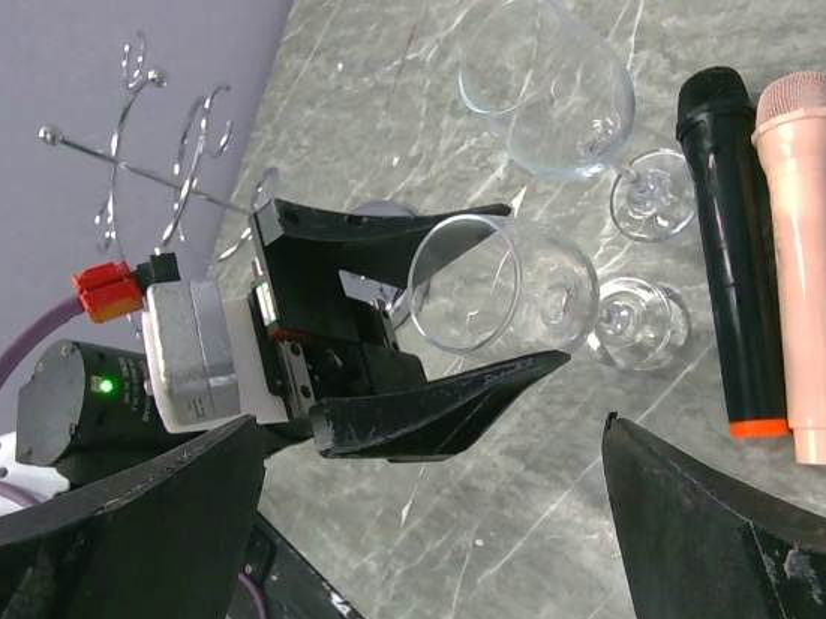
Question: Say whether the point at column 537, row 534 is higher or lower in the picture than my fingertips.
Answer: The point at column 537, row 534 is lower in the picture.

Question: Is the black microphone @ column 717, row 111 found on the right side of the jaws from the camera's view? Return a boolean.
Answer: true

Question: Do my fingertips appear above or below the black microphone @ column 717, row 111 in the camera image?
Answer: In the camera image, the fingertips are below the black microphone @ column 717, row 111.

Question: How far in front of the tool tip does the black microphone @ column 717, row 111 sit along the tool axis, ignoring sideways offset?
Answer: 27.9 cm more.

